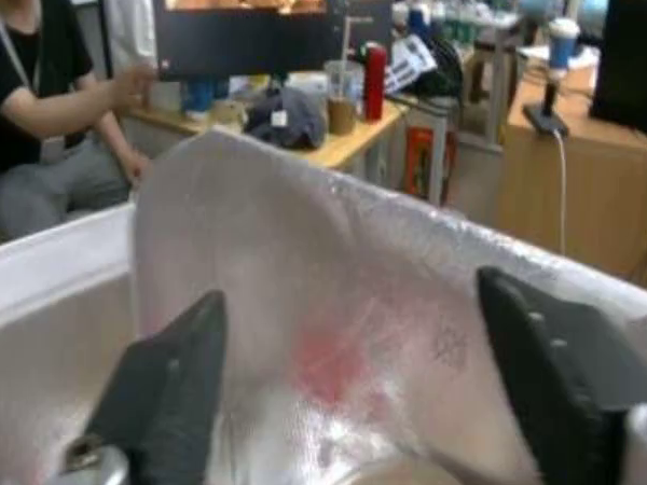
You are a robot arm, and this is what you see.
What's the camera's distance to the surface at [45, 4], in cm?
Estimated at 165.3 cm.

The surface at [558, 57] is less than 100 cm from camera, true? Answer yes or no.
No.

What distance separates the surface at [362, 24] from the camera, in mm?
That's 1463 mm.

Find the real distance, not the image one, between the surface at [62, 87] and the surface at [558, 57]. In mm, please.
Estimated: 1558 mm.

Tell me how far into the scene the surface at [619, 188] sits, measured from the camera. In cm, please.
About 127.0 cm from the camera.

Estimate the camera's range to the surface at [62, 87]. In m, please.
Approximately 1.701 m.

